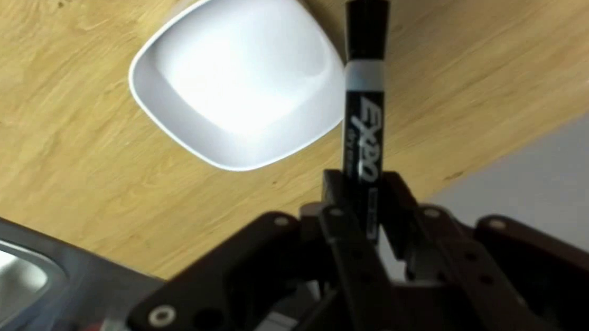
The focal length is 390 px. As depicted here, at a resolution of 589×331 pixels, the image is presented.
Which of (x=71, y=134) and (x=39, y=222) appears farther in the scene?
(x=39, y=222)

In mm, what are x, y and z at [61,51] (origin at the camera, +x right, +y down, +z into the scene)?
(-222, -108, 362)

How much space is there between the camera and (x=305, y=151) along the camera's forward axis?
0.479 m

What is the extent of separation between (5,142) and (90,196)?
0.370ft

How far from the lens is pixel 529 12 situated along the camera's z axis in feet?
1.303

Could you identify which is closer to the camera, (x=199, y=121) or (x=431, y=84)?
(x=199, y=121)

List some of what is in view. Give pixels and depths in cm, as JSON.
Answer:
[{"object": "marker", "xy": [365, 123], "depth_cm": 16.5}, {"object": "bowl", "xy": [254, 146], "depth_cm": 41.8}]

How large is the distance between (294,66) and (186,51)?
0.104m

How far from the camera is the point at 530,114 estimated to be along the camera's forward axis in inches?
19.47

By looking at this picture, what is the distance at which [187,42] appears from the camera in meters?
0.359

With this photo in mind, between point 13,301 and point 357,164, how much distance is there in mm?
749

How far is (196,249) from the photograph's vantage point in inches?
23.35

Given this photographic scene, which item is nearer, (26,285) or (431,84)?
(431,84)

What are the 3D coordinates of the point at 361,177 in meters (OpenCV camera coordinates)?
(0.029, 0.005, 0.168)

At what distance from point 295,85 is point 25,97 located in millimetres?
277

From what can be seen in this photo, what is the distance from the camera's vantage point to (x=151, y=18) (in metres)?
0.350

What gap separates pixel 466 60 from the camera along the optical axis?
16.86 inches

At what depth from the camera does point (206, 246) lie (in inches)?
23.27
